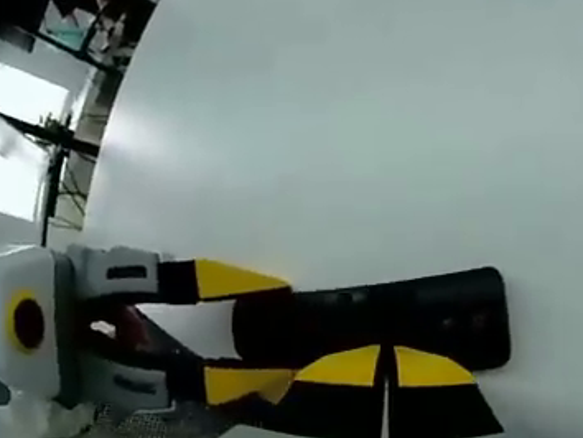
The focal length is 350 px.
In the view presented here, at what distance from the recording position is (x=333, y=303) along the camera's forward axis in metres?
0.147

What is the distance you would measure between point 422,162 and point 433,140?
0.011 m

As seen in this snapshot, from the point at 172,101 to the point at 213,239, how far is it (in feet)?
0.768

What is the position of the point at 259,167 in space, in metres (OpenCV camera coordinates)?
(-0.022, -0.034, 0.234)

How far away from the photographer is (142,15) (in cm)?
198.5

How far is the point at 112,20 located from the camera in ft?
5.710

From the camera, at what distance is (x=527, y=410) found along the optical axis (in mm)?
94

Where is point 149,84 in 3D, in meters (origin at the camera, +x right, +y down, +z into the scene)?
(-0.254, -0.212, 0.527)

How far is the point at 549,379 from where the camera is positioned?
91 millimetres

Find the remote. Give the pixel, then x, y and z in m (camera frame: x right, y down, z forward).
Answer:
(397, 313), at (0.038, 0.037, 0.124)

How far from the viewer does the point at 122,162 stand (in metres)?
0.523

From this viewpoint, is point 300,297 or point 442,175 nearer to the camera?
point 442,175

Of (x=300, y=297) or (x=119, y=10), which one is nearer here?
(x=300, y=297)

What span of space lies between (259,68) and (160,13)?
0.613 metres

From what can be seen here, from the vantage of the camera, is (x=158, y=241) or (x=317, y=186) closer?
(x=317, y=186)

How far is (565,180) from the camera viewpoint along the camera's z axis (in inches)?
3.87

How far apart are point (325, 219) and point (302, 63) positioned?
117 mm

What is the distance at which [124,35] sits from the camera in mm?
1793
